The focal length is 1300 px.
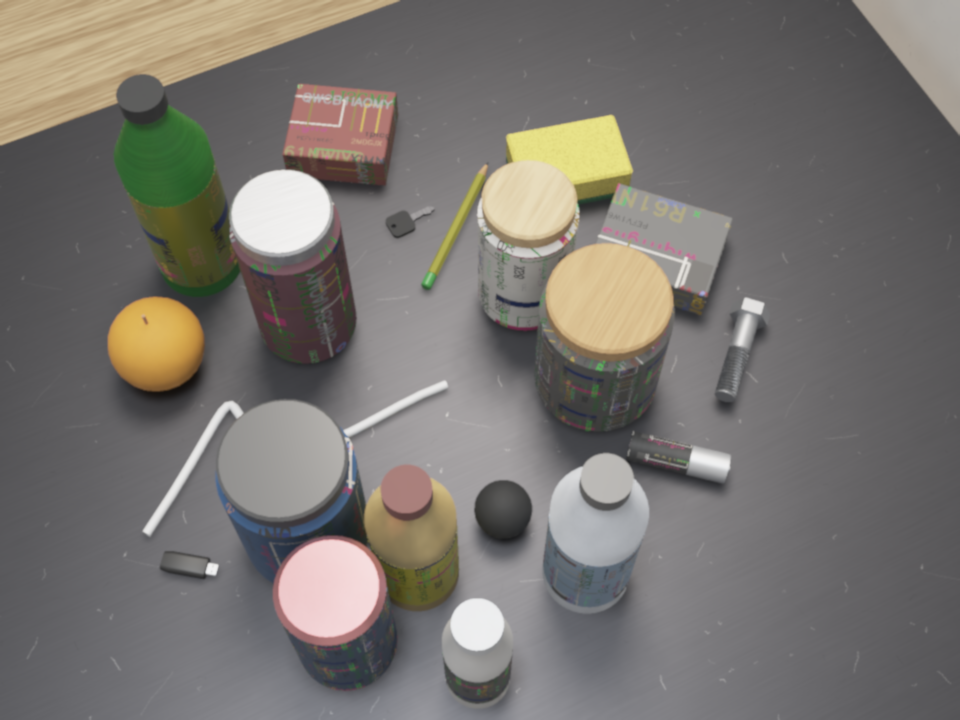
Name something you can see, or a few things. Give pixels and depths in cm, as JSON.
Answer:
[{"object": "box", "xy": [670, 240], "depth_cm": 97.1}, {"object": "bottle", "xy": [594, 534], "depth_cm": 75.5}]

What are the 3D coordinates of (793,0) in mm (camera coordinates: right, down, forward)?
(269, -309, 1115)

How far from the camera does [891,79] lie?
3.529 ft

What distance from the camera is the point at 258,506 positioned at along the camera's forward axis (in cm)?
76.3

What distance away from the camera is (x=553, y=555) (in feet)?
2.659

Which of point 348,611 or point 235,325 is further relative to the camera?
point 235,325

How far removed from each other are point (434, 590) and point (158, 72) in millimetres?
1503

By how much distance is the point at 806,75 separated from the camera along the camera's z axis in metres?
1.078

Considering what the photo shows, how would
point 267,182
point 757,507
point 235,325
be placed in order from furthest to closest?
point 235,325, point 757,507, point 267,182

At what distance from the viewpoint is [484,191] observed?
871 mm

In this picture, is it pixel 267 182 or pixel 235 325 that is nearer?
pixel 267 182

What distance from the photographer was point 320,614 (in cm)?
74.6

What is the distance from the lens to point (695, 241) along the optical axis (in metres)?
0.970

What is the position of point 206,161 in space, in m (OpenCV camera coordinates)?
(-0.183, -0.133, 0.868)

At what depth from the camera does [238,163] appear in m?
1.038

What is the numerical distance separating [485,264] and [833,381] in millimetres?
271

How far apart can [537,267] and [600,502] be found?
0.700 feet

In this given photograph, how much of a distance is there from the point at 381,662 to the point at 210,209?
1.086 feet
